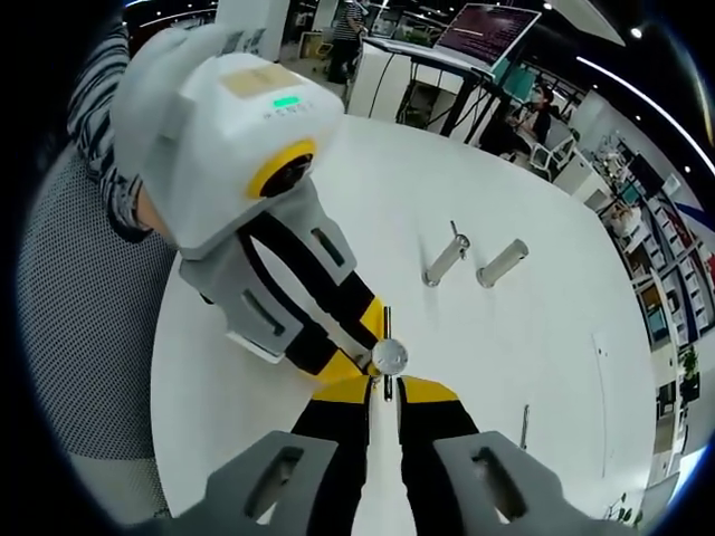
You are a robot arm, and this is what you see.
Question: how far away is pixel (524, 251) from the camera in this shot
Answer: around 7.4 inches

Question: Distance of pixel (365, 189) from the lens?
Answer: around 10.6 inches

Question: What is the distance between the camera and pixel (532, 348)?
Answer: around 8.4 inches

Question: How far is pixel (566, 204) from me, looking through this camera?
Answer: around 19.2 inches

